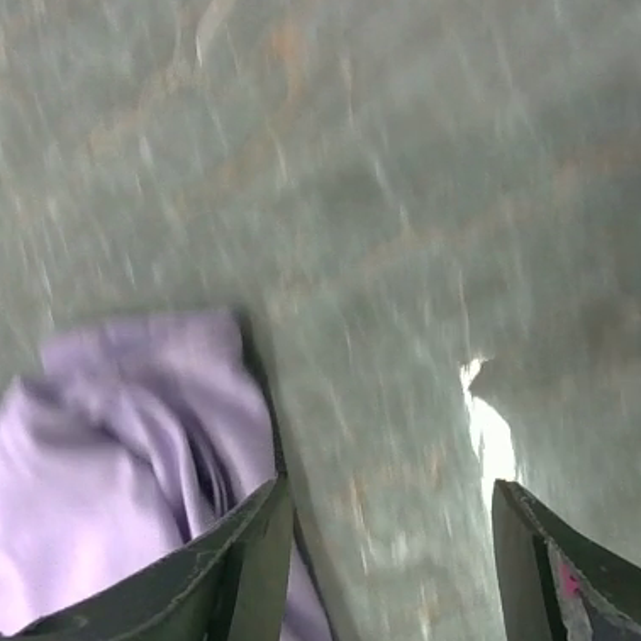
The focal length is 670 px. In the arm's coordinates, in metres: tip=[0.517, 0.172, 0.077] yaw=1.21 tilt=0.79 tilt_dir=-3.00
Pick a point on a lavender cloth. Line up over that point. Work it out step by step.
Lavender cloth: pixel (5, 519)
Going straight down, the gripper lands at: (479, 437)
Offset right in the picture ≈ -0.157 m
Offset up in the picture ≈ -0.035 m
Picture right, in the arm's axes = (cos(yaw), sin(yaw)) = (cos(1.21), sin(1.21)) = (0.353, 0.936)
Picture up, in the arm's axes = (-sin(yaw), cos(yaw)) = (-0.936, 0.353)
Move = offset right · picture right + offset up · picture up = -0.157 · (0.353, 0.936) + (-0.035) · (-0.936, 0.353) = (-0.023, -0.159) m
Goal = tip + move = (0.517, 0.172) + (-0.023, -0.159) = (0.494, 0.013) m
Distance to move = √((-0.023)² + (-0.159)²) = 0.161 m
Already lined up (within 0.02 m)? 0.161 ≥ 0.02, so no
